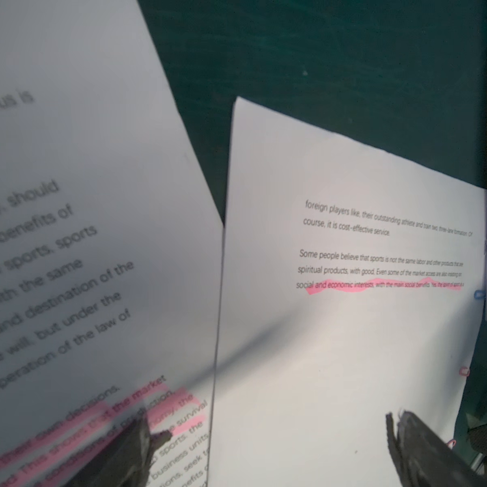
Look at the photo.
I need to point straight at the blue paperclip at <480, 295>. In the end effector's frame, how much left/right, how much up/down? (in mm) 154 mm to the right and 22 mm down
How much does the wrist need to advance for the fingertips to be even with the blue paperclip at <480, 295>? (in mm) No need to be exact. 109 mm
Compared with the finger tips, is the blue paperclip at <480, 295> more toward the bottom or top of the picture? top
